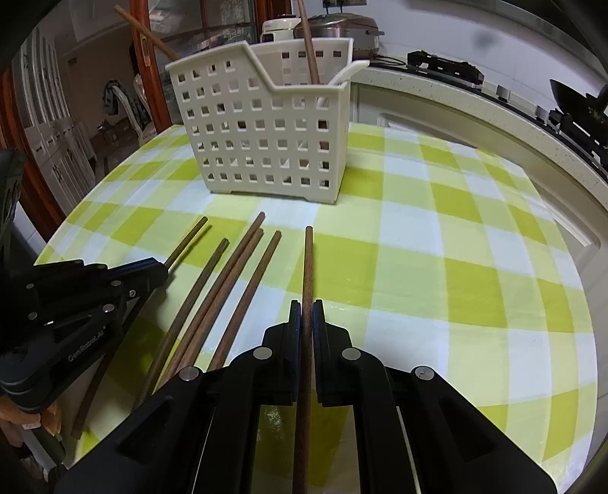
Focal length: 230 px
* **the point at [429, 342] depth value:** 0.125 metres
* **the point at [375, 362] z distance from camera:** 0.070 metres
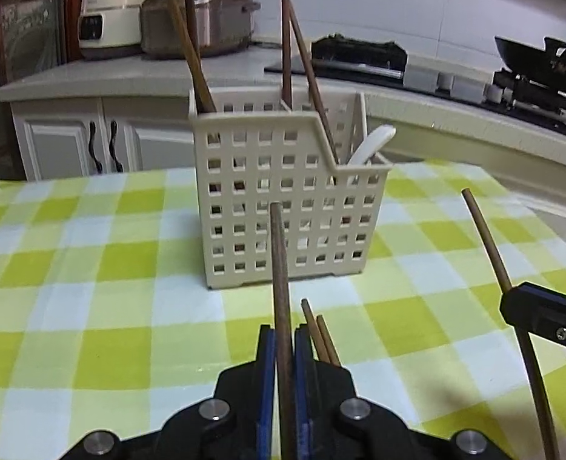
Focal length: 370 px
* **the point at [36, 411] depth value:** 0.189 metres
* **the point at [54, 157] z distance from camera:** 0.864 metres
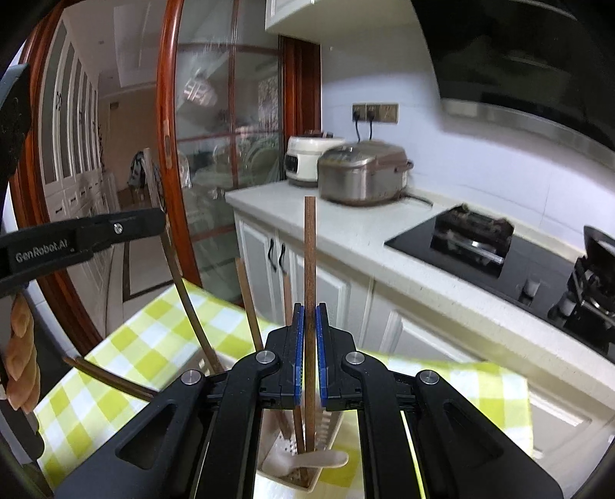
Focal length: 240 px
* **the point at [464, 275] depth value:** 0.395 metres
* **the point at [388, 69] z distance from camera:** 0.776 metres
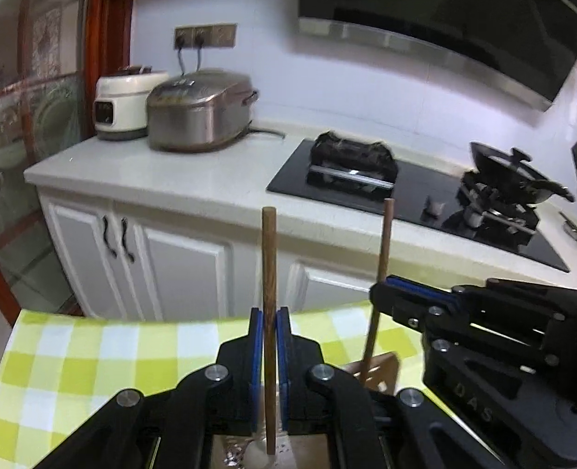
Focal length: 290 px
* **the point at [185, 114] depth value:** 0.633 metres
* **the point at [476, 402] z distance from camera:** 0.062 metres
